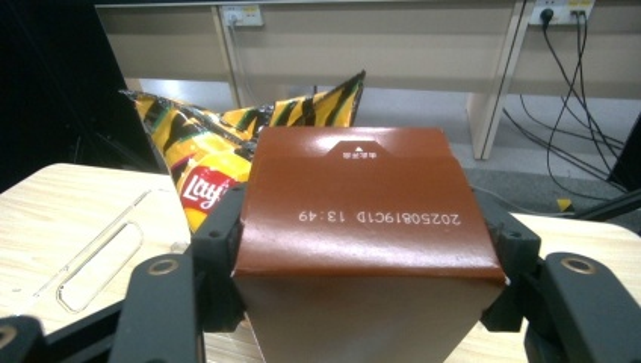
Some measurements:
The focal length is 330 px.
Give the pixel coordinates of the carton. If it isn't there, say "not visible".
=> <363, 220>
